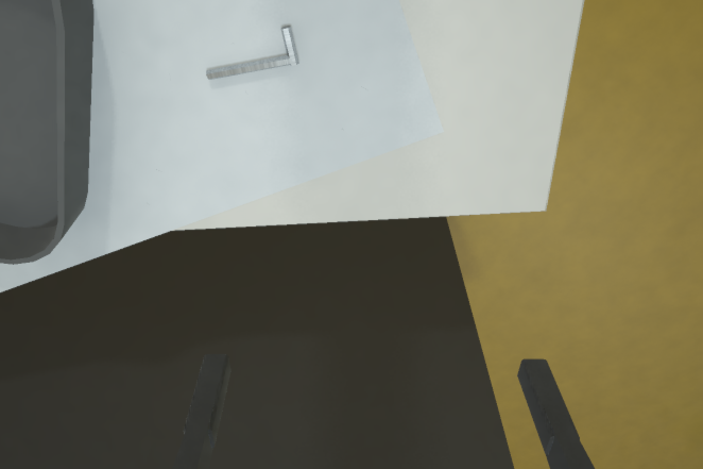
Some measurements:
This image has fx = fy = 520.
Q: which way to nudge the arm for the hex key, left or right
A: left
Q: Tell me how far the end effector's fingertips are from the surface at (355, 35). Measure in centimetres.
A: about 26.2 cm
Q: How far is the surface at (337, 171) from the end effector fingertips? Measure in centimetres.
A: about 28.0 cm
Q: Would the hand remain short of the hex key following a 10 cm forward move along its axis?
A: yep
